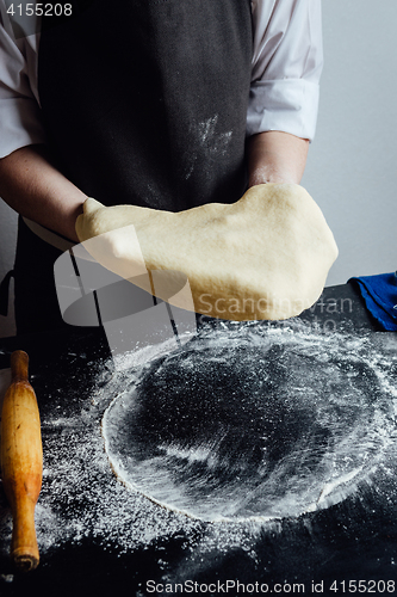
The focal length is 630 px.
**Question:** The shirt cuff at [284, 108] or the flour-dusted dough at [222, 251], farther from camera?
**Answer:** The shirt cuff.

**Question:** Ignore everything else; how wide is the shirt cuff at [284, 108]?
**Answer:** ~123 mm.

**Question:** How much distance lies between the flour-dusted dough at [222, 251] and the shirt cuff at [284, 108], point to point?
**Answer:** ~434 mm.

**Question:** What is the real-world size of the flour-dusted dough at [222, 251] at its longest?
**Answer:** ~330 mm.

